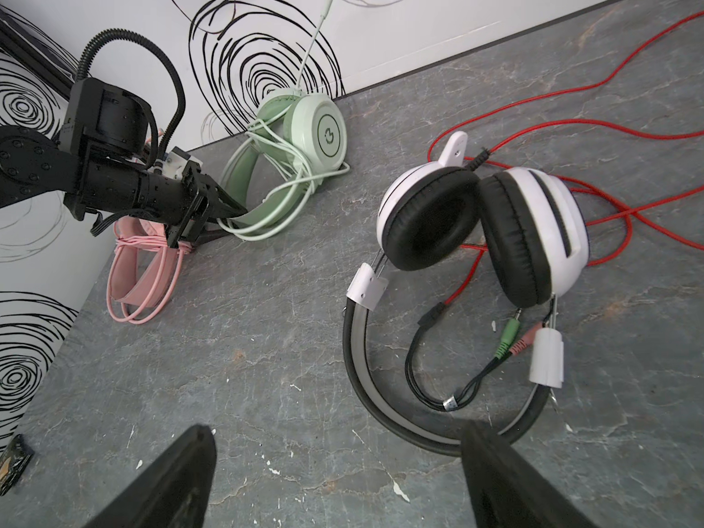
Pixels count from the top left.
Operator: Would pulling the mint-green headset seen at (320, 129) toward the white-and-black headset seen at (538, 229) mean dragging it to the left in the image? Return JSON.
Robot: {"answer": "no"}
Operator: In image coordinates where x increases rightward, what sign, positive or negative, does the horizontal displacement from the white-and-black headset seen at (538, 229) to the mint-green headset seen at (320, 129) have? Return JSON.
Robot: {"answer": "negative"}
